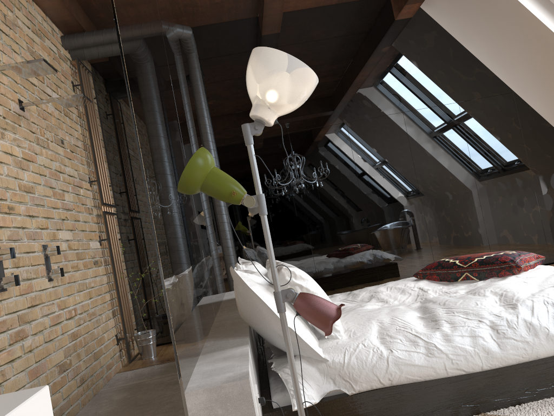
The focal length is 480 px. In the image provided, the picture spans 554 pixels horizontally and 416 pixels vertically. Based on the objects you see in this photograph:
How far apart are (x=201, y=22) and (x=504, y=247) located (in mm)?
4212

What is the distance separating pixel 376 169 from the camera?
538cm

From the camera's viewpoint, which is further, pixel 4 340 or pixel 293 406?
pixel 4 340

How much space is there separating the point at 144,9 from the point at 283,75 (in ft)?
3.69

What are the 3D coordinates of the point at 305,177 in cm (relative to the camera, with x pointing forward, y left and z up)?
(533, -32, 33)

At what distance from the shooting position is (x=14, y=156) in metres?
3.03

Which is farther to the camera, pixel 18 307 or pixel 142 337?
pixel 142 337

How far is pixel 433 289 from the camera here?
3.04 meters

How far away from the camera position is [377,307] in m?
2.83

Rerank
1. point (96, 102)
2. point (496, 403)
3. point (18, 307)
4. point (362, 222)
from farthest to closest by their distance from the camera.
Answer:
point (362, 222), point (96, 102), point (18, 307), point (496, 403)

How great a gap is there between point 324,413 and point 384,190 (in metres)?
3.66

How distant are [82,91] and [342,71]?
2.77m

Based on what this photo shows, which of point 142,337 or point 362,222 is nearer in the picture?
point 142,337

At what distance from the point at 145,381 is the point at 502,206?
13.8ft

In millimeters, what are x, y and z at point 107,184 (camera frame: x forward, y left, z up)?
(4736, 1669, 227)

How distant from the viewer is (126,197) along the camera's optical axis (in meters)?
5.19

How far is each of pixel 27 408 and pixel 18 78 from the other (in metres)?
3.20

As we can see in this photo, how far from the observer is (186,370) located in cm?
162

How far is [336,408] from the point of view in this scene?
6.63ft

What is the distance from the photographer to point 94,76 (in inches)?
207

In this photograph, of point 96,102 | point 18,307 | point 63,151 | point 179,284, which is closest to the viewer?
point 179,284

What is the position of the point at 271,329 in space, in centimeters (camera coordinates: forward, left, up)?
(211, 2, -53)

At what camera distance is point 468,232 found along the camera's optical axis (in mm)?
5396
